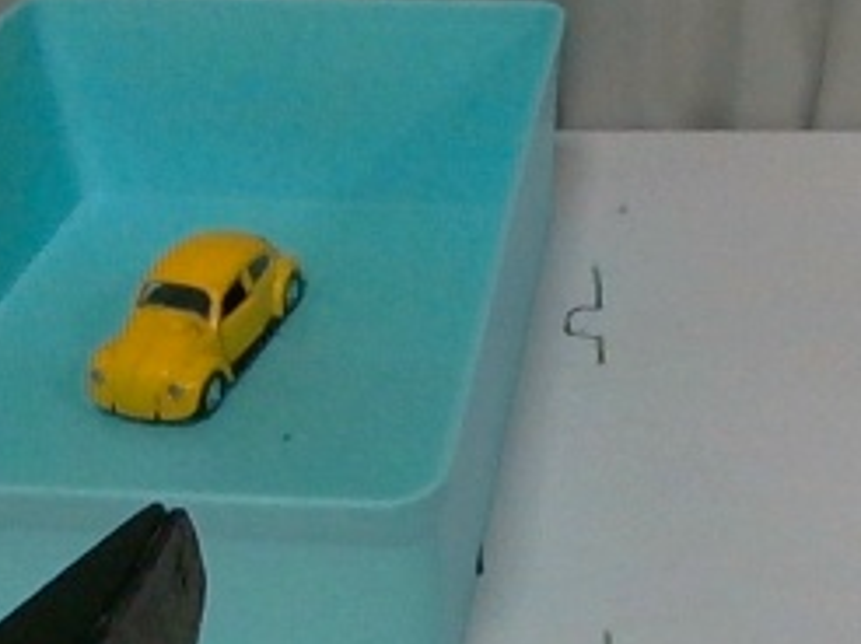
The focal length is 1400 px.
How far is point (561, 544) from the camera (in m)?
0.462
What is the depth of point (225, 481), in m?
0.486
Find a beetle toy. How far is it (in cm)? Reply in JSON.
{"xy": [194, 323], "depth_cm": 49.6}
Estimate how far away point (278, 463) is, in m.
0.492
